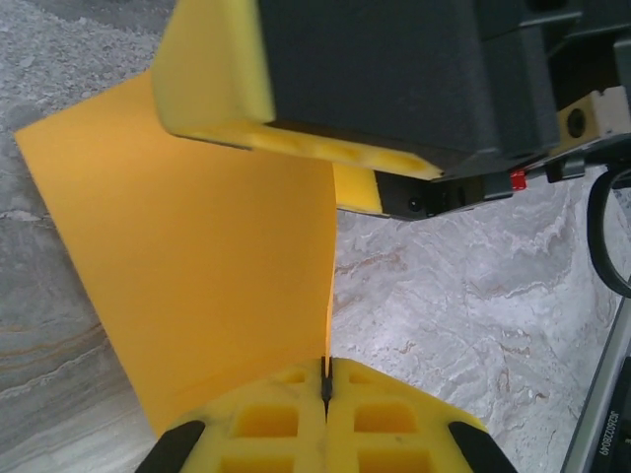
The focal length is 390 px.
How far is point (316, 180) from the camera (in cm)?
14.8
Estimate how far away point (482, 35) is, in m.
0.06
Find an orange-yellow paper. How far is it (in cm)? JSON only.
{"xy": [200, 243], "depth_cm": 12.6}
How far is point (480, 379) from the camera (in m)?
0.24
